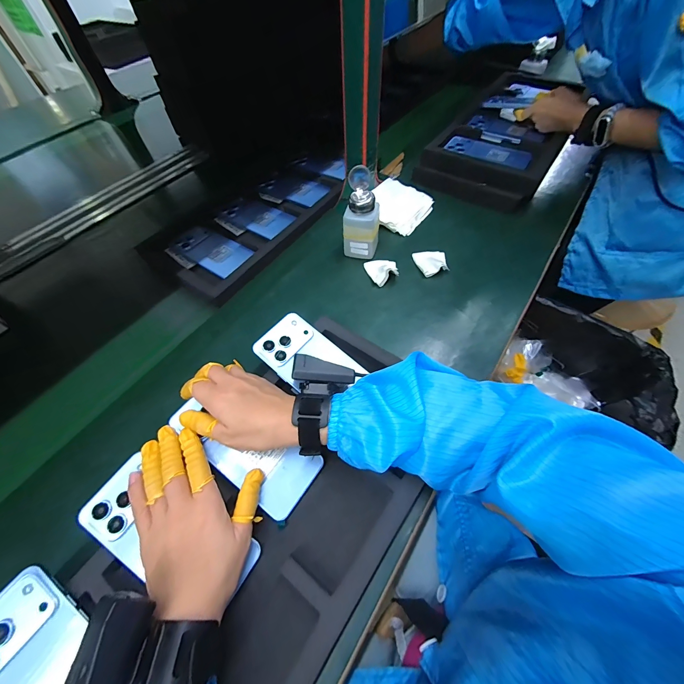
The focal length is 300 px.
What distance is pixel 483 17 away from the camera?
61.3cm

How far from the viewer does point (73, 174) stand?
75.53 inches

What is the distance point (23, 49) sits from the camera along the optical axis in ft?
5.191

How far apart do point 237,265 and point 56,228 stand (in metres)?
0.415

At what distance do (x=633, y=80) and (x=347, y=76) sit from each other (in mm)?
420

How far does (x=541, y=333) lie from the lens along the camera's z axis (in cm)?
68.3

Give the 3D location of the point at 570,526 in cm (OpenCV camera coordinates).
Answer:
(15.1, 12.2, 19.9)

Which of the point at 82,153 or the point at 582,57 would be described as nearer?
the point at 582,57

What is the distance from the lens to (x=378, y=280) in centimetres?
48.6

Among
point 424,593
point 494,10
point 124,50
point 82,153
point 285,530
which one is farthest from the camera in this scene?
point 82,153

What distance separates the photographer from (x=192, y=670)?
20.5 centimetres

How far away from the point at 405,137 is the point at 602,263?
19.64 inches

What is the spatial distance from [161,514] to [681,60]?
30.75 inches

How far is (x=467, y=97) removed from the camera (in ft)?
2.446

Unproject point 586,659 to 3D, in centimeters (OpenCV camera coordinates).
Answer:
(15.9, 20.7, 19.6)

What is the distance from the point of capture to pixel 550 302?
644 millimetres

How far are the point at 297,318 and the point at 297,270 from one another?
0.443 feet

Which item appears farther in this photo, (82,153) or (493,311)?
(82,153)

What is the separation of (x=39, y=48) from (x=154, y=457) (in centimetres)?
239.0

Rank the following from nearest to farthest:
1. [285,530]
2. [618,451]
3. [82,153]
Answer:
[618,451] → [285,530] → [82,153]

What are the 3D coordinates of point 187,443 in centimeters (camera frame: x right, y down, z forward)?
(-15.7, 10.3, 30.6)

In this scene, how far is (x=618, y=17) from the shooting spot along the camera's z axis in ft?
1.348

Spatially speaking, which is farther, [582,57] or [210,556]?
[582,57]
